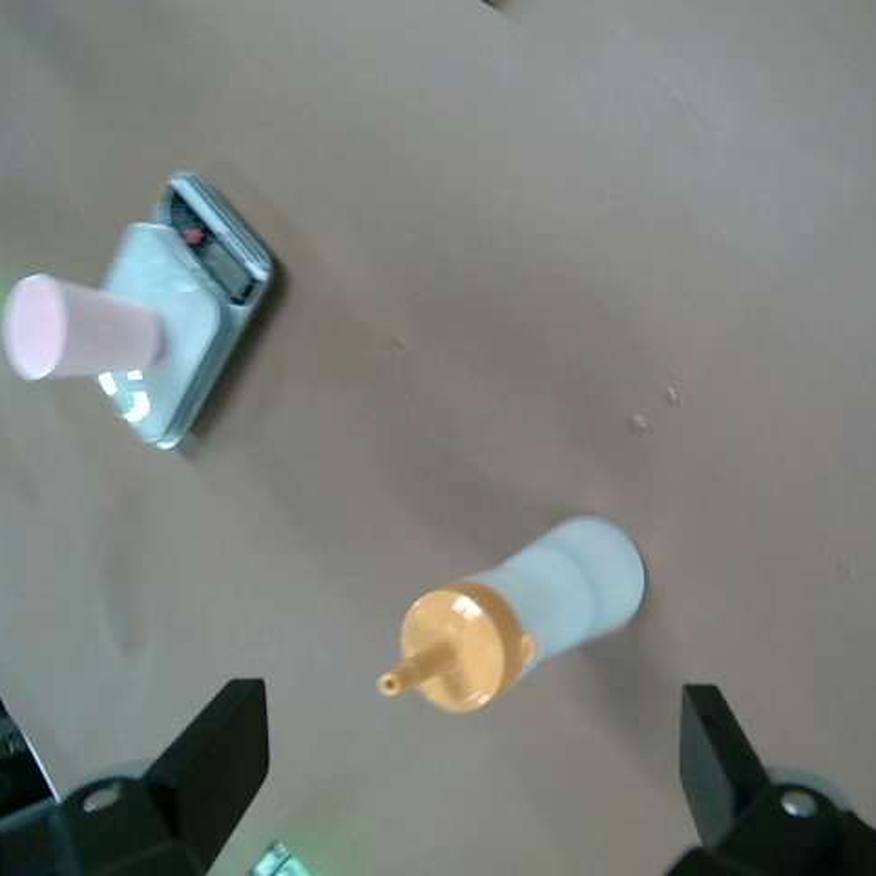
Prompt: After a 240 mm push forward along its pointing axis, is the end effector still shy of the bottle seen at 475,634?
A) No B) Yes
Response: A

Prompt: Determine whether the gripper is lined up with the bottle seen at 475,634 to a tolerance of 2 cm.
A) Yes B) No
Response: B

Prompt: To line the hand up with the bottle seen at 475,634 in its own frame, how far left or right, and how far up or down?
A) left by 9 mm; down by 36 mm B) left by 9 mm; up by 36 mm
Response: A

